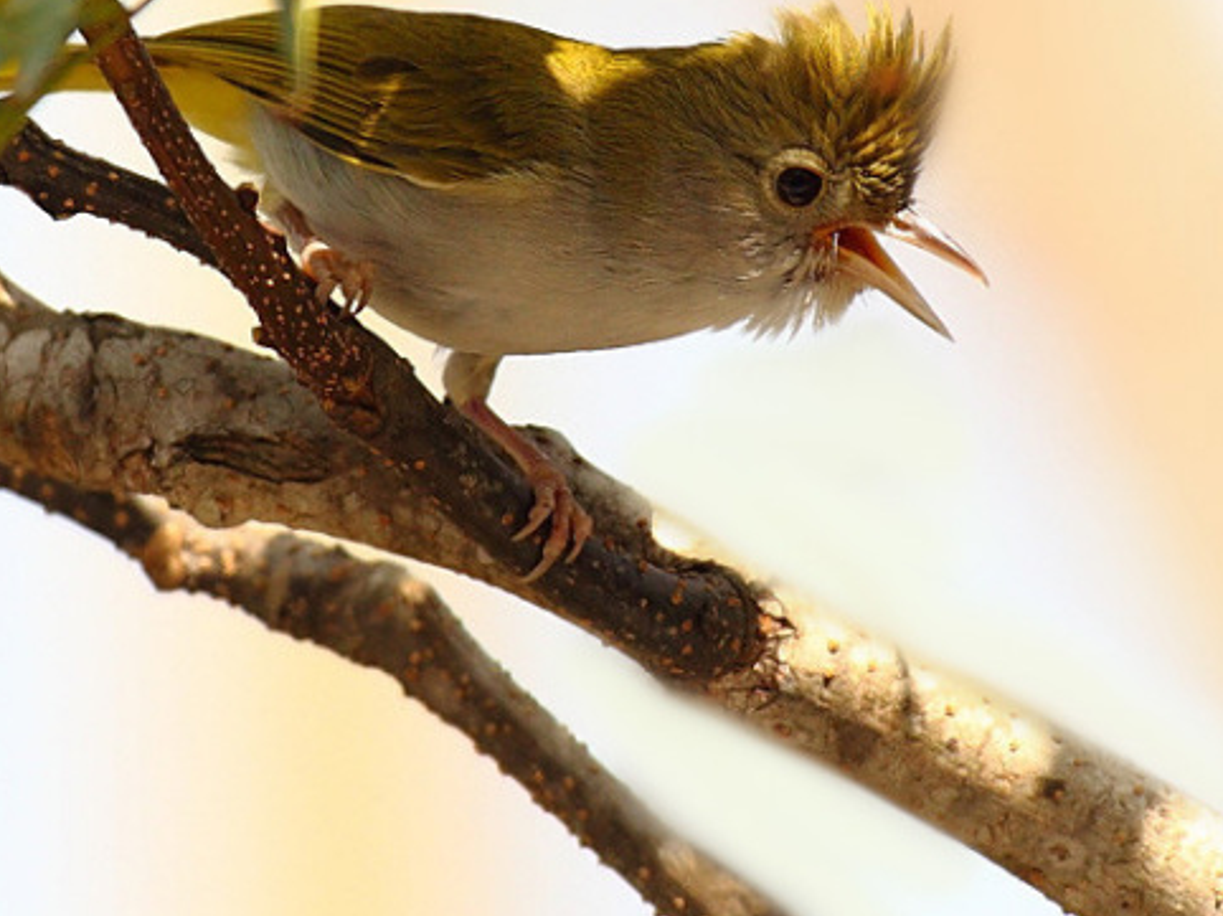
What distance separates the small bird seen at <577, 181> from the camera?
37.5 centimetres
